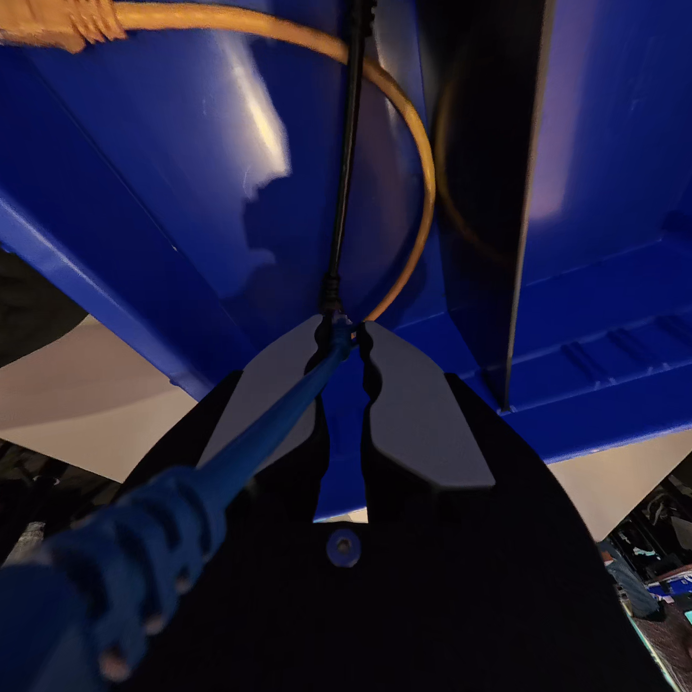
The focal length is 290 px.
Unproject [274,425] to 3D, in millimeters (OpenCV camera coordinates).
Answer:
(-16, 18, 67)

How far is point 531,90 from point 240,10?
0.094 meters

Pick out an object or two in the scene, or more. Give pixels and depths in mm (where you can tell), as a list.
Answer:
- orange cord (412, 123)
- blue ethernet cord (262, 423)
- blue bin (187, 157): 120 mm
- black cord (348, 150)

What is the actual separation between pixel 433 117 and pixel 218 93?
82 mm

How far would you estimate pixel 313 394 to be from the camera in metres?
0.082

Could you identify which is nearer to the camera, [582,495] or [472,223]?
[472,223]

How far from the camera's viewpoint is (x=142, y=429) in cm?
24.5

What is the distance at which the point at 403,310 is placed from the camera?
0.189 m

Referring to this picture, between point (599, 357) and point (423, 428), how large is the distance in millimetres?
131

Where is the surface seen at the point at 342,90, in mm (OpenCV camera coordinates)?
(-1, -99, 112)

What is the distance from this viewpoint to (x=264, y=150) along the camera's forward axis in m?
0.122

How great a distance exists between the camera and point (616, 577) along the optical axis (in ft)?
11.074

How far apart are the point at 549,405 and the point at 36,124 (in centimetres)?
22.9

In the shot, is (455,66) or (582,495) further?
(582,495)

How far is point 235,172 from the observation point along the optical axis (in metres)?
0.126

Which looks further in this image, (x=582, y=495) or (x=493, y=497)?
(x=582, y=495)

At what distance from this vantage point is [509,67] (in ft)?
0.212

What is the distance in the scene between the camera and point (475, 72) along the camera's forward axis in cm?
7.9
